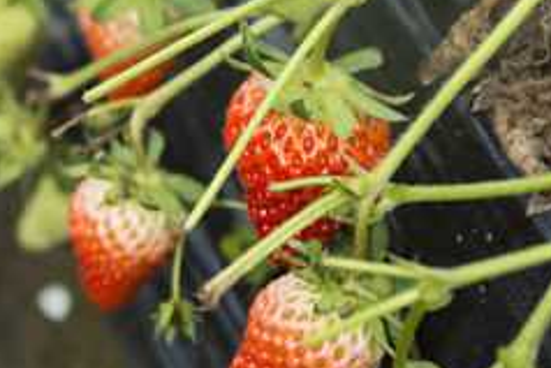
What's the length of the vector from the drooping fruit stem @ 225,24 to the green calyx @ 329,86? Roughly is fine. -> 3 cm.
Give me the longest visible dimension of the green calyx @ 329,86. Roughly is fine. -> 3 cm.
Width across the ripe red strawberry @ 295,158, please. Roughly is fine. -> 3 cm.
